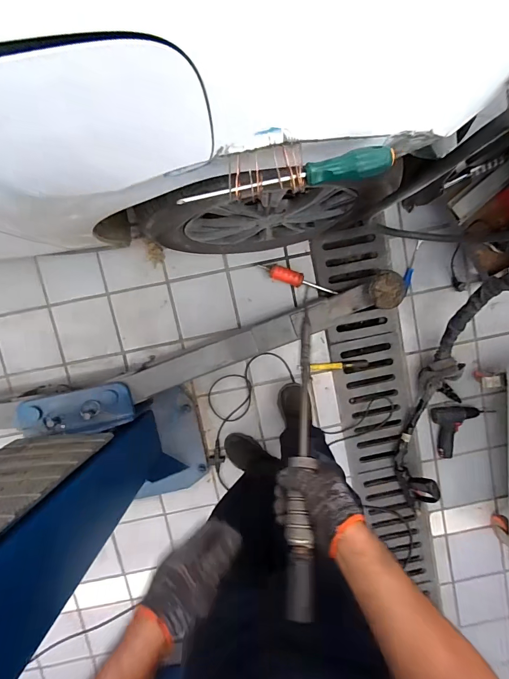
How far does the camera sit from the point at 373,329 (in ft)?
4.050

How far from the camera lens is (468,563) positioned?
4.205ft

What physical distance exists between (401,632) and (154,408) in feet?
3.273

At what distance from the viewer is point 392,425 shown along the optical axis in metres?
1.246

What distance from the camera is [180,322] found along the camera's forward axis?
1213 mm

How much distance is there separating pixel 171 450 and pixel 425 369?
94.7 cm

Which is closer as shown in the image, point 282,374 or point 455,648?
point 455,648

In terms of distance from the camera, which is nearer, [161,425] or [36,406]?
[36,406]

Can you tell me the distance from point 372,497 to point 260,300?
86.7cm

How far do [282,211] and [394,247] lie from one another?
1.797ft

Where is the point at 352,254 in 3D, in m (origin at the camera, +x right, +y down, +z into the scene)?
(0.351, -0.303, 1.219)

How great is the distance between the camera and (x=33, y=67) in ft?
1.080

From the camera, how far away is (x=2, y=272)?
117.8cm

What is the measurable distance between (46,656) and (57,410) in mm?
1115

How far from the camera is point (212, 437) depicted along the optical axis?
125.1cm

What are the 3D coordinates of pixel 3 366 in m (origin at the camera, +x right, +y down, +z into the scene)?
(-0.883, 0.097, 1.240)

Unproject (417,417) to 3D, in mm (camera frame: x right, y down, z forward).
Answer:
(597, 285, 1218)

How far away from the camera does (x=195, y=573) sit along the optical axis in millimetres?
397

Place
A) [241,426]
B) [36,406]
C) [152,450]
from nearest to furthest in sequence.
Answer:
1. [36,406]
2. [152,450]
3. [241,426]

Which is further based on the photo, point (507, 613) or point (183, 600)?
point (507, 613)

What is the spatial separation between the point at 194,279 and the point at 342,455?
0.828 metres

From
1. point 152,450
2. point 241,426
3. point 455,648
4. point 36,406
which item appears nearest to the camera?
point 455,648

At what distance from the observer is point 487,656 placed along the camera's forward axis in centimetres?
131.2
